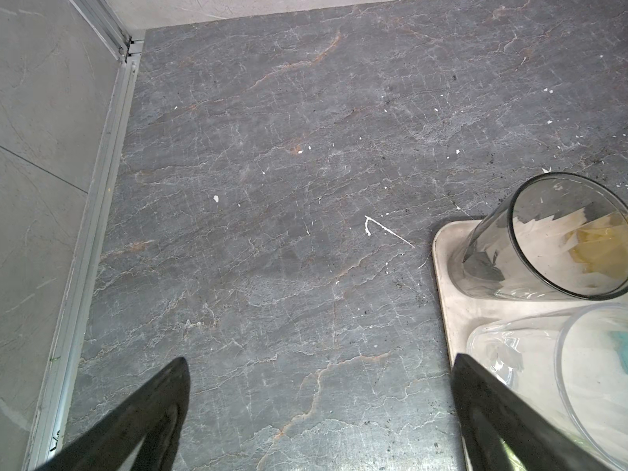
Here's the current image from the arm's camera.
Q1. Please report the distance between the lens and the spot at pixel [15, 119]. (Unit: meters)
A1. Looks like 0.34 m.

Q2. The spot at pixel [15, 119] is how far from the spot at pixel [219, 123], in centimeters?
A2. Roughly 24 cm in a straight line.

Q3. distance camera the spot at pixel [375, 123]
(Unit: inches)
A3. Looks like 15 in.

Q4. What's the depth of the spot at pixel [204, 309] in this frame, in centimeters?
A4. The depth is 32 cm.

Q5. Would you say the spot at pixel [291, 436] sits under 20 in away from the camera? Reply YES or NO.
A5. YES

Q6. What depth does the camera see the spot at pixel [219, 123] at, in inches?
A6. Approximately 16 in.

